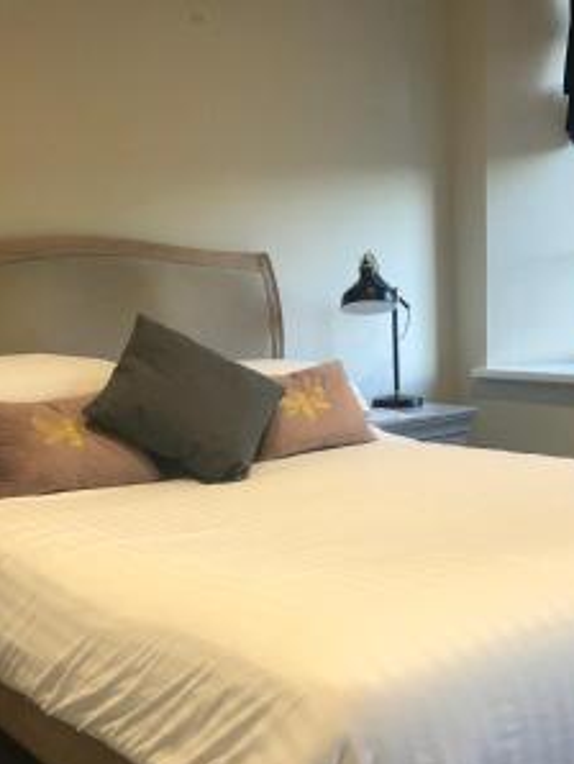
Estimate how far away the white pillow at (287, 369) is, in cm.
318.2
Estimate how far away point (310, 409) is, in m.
2.96
